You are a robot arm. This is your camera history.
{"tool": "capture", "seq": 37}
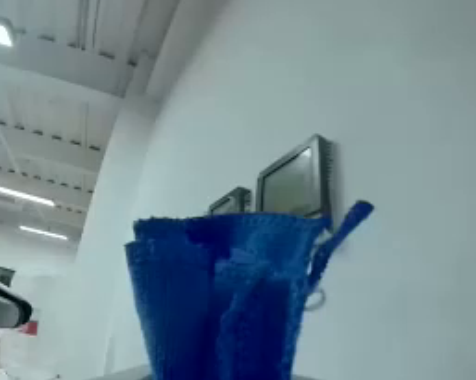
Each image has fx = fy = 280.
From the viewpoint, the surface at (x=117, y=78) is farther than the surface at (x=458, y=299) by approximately 207.9 cm.
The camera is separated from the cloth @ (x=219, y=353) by 6.3 cm.
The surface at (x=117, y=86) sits 217.5 cm from the camera.
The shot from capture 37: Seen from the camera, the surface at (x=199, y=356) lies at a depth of 6.4 cm.
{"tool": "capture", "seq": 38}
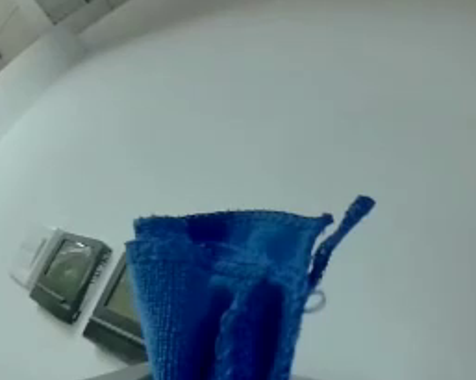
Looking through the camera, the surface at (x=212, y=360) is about 6.5 cm away.
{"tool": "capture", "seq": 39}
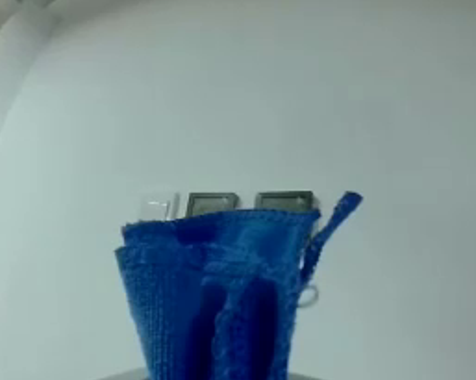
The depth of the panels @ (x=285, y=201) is 44.1 cm.
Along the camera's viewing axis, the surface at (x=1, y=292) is 73.0 cm out.
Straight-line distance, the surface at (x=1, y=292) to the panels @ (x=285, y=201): 98.9 cm.
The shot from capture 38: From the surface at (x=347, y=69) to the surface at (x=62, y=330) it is 46.6 cm.
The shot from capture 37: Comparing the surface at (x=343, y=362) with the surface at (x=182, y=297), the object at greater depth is the surface at (x=343, y=362).
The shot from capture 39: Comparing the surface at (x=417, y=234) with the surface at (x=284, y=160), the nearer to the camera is the surface at (x=417, y=234).
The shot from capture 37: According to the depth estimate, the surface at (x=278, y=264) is 7.8 cm from the camera.
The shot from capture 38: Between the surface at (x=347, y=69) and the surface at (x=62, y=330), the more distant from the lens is the surface at (x=347, y=69).
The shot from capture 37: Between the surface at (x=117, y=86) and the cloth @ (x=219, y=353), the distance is 250.5 cm.
